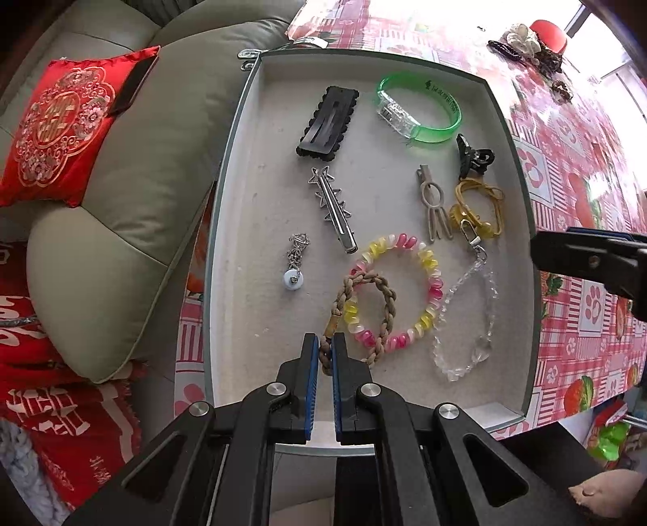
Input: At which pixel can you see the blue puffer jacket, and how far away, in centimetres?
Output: No blue puffer jacket in view, so I can't say.
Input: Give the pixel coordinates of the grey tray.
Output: 504,135
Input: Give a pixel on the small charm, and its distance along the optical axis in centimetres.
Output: 295,263, 15.6 centimetres
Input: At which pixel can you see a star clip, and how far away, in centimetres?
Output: 334,208, 15.5 centimetres
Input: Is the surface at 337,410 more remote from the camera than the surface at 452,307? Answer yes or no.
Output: No.
